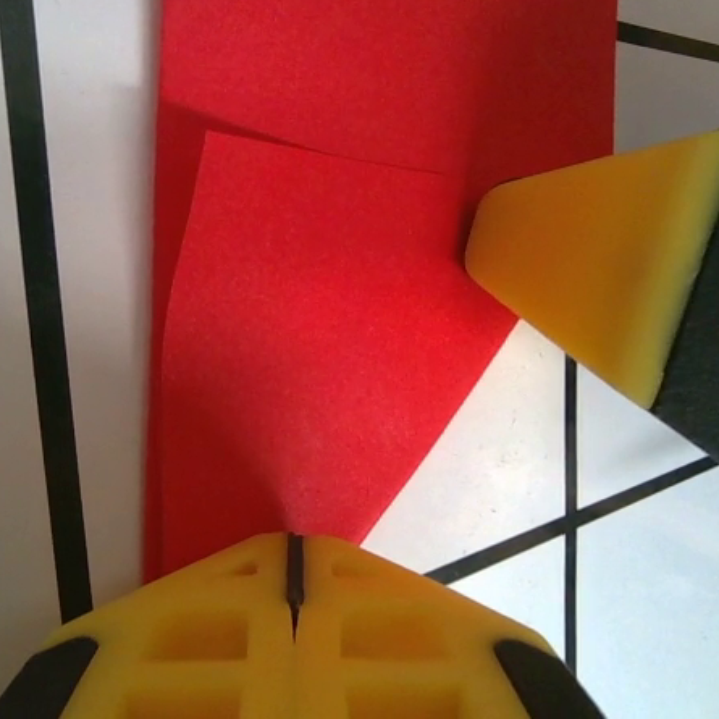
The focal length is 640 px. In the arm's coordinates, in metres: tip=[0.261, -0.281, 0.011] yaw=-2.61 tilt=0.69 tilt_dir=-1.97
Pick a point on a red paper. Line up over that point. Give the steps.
Red paper: at (456, 60)
Going straight down, the gripper lands at: (283, 559)
Offset right in the picture ~ 0.032 m
Offset up in the picture ~ 0.078 m
Picture right, in the arm's axes = (cos(yaw), sin(yaw)) = (cos(-2.61), sin(-2.61)) = (-0.862, -0.507)
Picture up, in the arm's axes = (-sin(yaw), cos(yaw)) = (0.507, -0.862)
Move = offset right * picture right + offset up * picture up = 0.032 * (-0.862, -0.507) + 0.078 * (0.507, -0.862) = (0.012, -0.083) m
Target = tip + move = (0.261, -0.281) + (0.012, -0.083) = (0.273, -0.364) m
Distance to move = sqrt(0.012**2 + (-0.083)**2) = 0.084 m
Lined up before moving (within 0.02 m)? 0.084 >= 0.02, so no
